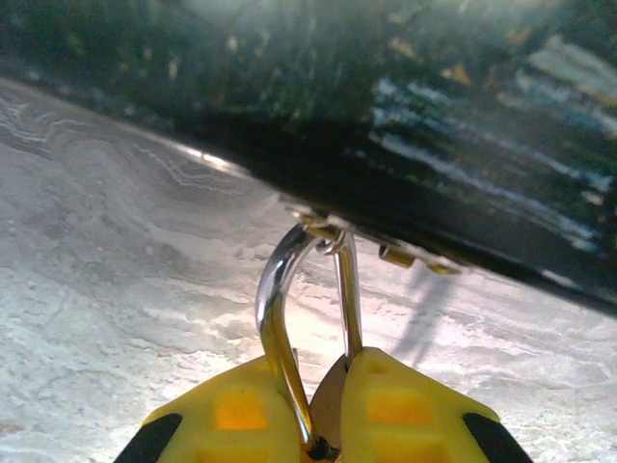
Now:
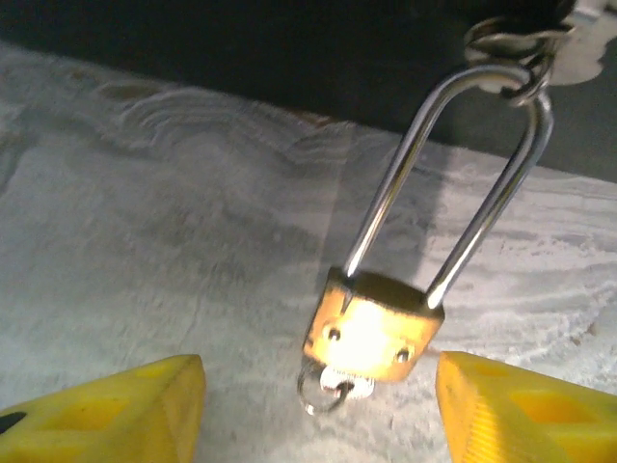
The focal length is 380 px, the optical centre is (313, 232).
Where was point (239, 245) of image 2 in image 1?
[112, 250]
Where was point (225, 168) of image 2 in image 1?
[110, 176]
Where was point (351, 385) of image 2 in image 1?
hidden
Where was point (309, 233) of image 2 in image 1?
[181, 254]
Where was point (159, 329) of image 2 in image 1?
[29, 307]
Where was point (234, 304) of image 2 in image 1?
[100, 301]
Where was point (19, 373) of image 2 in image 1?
out of view
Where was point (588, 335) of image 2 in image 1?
hidden
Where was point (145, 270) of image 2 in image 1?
[23, 254]
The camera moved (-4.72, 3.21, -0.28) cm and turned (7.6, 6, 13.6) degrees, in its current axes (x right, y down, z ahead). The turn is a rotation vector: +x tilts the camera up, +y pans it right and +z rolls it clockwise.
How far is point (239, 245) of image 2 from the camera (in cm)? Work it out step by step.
Match in image 1: (112, 250)
Lens distortion: small
Without the rotation = (112, 250) rotated by (-7.6, -6, -13.6) degrees = (70, 360)
Shift in x = 70 - 239 = -169 px
Pixels from centre = 70 - 313 = -243 px
Depth = (focal length * move right - pixels from centre * move ahead) / shift = (380 * (-4.72) - (-243) * (-0.28)) / (-169) = (-1793.6 - 68.04) / (-169) = -1861.64 / (-169) = 11.0 cm
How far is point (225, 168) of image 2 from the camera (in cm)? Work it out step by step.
Match in image 1: (110, 176)
Lens distortion: small
Without the rotation = (110, 176) rotated by (-7.6, -6, -13.6) degrees = (54, 282)
Shift in x = 54 - 225 = -171 px
Pixels from centre = 54 - 313 = -259 px
Depth = (focal length * move right - pixels from centre * move ahead) / shift = (380 * (-4.72) - (-259) * (-0.28)) / (-171) = (-1793.6 - 72.52) / (-171) = -1866.12 / (-171) = 10.9 cm
